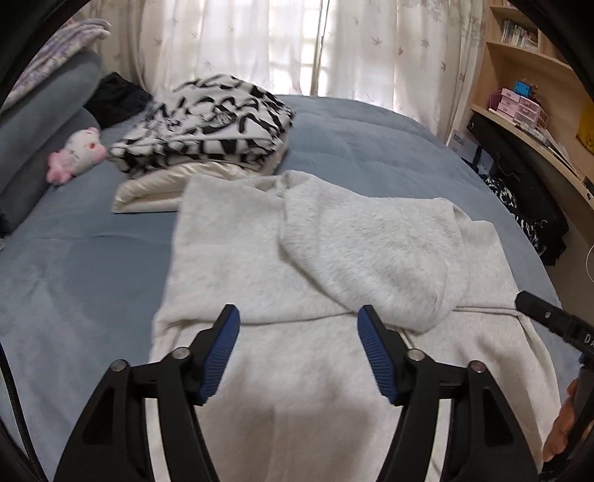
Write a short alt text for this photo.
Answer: A gripper reaches toward a pale garment partly folded on a blue-grey bed in a room with a curtained window.
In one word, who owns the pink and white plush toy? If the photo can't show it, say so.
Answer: Unknown
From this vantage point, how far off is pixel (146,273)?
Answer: I'd say 0.256 meters.
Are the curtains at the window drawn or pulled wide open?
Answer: Mostly drawn
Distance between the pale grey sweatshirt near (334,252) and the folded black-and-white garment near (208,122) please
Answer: They're about 0.296 meters apart.
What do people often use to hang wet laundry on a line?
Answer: Clothes pegs
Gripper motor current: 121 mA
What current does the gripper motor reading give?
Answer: 121 mA
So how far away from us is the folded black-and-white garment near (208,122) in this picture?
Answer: Approximately 0.318 meters.
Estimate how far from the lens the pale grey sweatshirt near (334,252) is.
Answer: Its depth is about 0.253 meters.
